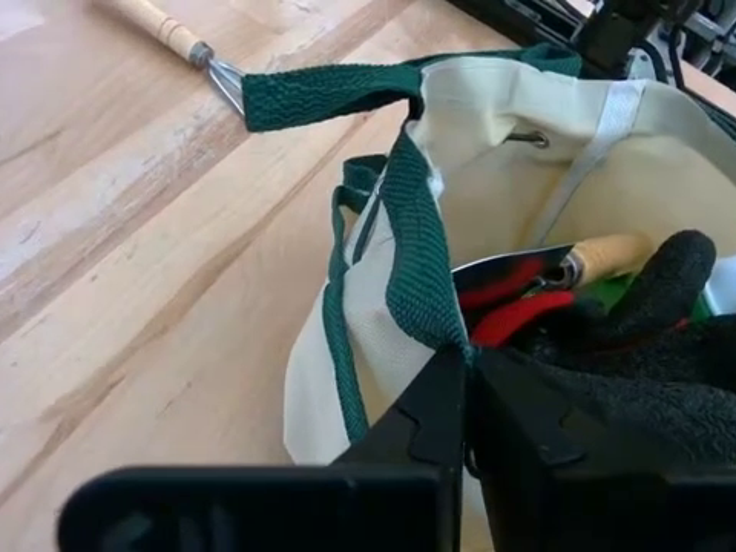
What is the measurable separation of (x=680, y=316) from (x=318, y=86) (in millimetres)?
122

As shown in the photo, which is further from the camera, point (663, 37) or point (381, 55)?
point (663, 37)

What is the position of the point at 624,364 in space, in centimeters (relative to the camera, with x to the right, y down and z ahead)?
(6.9, 2.4, 12.8)

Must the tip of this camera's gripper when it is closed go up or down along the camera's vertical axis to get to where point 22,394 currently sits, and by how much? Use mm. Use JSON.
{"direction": "down", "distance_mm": 27}

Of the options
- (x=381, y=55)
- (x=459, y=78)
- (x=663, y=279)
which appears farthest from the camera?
(x=381, y=55)

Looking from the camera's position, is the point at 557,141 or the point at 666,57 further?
the point at 666,57

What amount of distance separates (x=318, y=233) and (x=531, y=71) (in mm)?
146

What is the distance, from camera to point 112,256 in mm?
248

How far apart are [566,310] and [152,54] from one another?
0.307 m

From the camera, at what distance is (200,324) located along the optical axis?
240 millimetres

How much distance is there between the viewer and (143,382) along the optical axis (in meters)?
0.220

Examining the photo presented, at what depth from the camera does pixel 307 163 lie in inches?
12.30

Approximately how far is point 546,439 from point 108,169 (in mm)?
275

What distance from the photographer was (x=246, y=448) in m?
0.216

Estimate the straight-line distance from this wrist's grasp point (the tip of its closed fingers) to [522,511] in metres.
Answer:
0.043

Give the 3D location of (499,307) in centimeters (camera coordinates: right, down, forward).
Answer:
(4.1, 1.0, 15.2)

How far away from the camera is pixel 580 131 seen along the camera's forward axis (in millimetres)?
186

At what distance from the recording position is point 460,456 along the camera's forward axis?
0.063 m

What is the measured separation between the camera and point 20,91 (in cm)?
28.6

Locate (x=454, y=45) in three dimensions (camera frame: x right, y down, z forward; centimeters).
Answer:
(7.7, -20.3, 43.3)

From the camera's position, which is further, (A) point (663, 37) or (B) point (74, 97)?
(A) point (663, 37)

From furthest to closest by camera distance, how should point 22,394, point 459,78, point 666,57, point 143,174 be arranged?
point 666,57
point 143,174
point 22,394
point 459,78

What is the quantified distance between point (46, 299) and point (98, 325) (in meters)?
0.025

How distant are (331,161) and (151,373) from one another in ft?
0.542

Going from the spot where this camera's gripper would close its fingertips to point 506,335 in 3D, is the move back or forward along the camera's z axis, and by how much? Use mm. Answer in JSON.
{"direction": "forward", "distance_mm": 34}

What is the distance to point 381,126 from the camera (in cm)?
34.8

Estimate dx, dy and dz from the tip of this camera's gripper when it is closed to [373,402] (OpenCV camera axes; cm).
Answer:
(-1.9, 1.2, 1.8)
